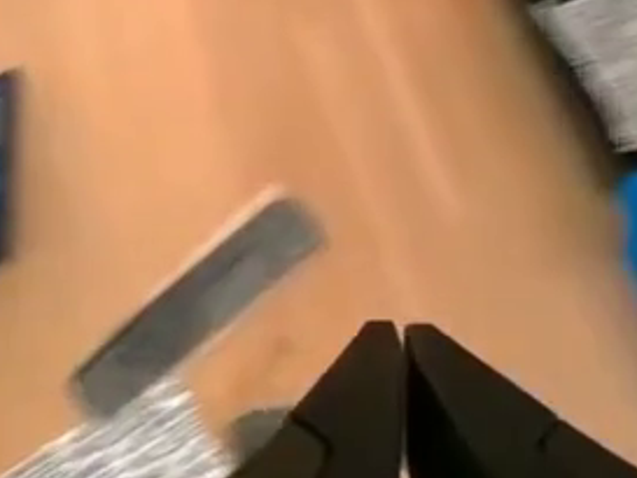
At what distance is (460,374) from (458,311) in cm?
24.7

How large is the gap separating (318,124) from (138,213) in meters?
0.095

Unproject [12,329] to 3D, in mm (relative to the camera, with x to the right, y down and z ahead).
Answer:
(-137, 41, 342)

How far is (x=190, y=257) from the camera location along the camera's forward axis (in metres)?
0.346

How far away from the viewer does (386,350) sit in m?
0.094

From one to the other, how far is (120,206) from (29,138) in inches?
2.42

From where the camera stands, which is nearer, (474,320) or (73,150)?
(474,320)

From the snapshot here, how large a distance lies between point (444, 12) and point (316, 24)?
0.213 feet

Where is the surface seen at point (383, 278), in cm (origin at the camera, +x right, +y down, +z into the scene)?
(2.9, 1.7, 33.6)

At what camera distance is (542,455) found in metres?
0.068

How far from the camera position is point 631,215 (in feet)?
0.940

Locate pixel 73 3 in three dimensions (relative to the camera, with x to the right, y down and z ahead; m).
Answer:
(-0.129, -0.124, 0.399)

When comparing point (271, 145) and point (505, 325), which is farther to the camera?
point (271, 145)

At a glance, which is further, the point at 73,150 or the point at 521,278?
the point at 73,150

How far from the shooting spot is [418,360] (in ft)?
0.305

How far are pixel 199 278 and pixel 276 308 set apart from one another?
0.038 m

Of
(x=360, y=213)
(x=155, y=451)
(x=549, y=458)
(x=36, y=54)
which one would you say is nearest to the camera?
(x=549, y=458)

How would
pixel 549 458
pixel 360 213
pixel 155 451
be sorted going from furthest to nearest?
pixel 360 213 > pixel 155 451 > pixel 549 458

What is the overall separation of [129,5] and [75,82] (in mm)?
51

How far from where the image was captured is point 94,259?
350mm

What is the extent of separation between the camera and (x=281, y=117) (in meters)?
0.367

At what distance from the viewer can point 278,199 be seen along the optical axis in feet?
1.154

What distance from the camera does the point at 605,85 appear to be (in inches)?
13.98
